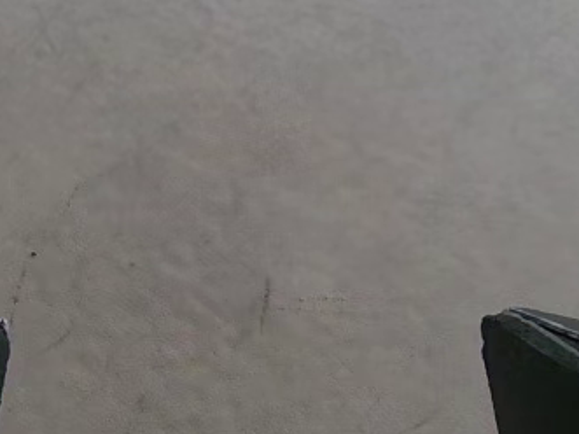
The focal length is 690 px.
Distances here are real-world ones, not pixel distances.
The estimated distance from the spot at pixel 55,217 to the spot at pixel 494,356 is 0.098 meters.
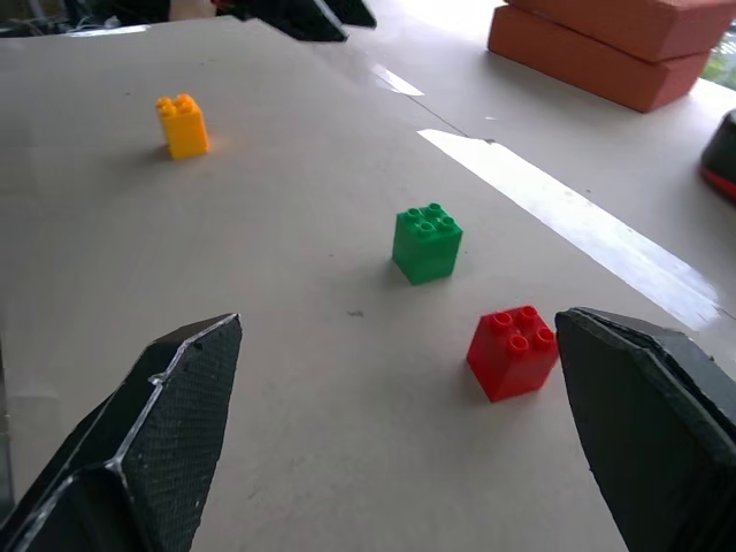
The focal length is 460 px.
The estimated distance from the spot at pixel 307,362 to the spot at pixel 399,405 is 0.055 meters.
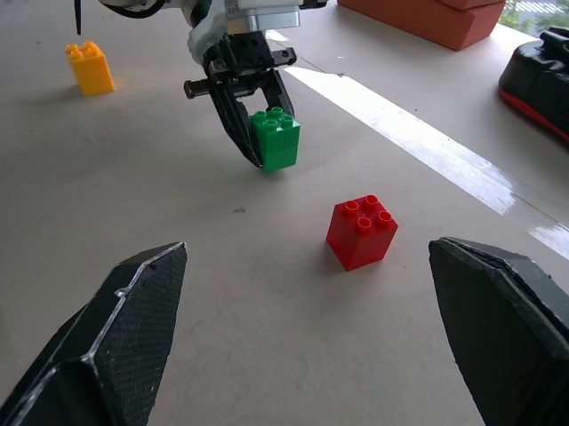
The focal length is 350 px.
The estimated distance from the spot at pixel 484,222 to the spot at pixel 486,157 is 0.095 meters.
